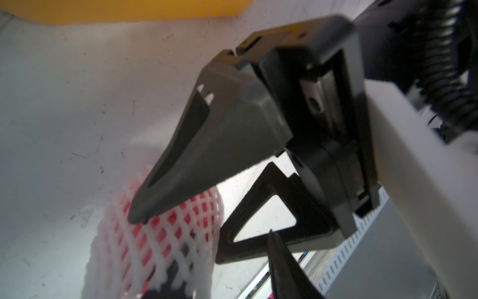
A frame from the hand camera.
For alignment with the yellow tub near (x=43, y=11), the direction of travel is left.
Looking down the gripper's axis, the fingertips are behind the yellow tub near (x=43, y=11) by 72 mm.
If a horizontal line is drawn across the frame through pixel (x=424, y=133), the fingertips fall below it.
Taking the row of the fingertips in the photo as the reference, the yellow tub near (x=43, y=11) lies above it.
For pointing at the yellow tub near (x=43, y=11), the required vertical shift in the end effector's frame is up.
